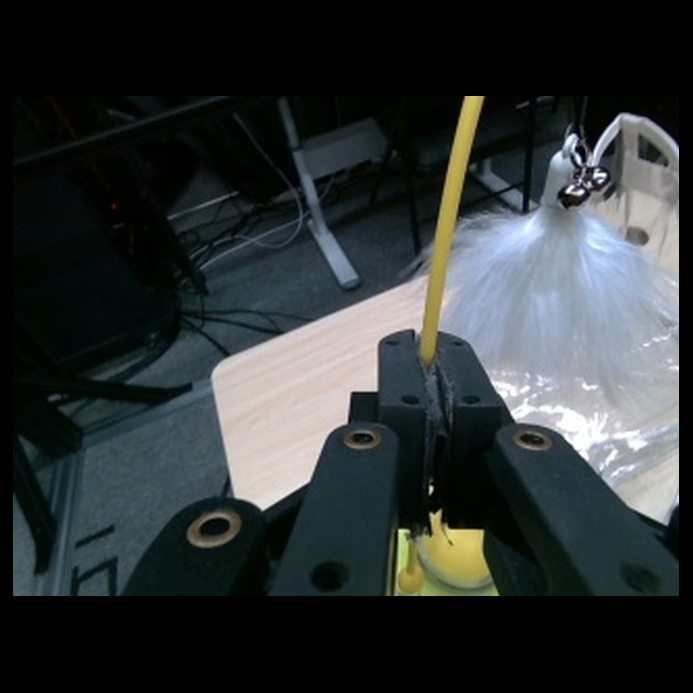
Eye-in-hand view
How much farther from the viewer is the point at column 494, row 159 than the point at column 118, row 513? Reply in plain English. How much farther the point at column 494, row 159 is than the point at column 118, row 513 from the camera: 0.78 meters.
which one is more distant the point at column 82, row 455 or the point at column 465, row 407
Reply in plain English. Of the point at column 82, row 455 and the point at column 465, row 407, the more remote from the camera is the point at column 82, row 455.
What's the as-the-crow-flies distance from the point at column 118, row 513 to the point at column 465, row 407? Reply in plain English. The Euclidean distance from the point at column 118, row 513 to the point at column 465, row 407 measures 1.37 meters.
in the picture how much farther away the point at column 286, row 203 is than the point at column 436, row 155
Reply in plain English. How much farther the point at column 286, row 203 is than the point at column 436, row 155 from the camera: 0.88 meters.
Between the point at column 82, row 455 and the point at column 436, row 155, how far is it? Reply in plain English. In the real scene, the point at column 436, row 155 and the point at column 82, row 455 are separated by 1.38 meters, point to point.
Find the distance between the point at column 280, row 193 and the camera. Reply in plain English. The distance between the lens and the point at column 280, row 193 is 2.16 meters.
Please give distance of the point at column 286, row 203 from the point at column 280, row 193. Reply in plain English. Going straight from the point at column 286, row 203 to the point at column 280, row 193 covers 0.06 meters.
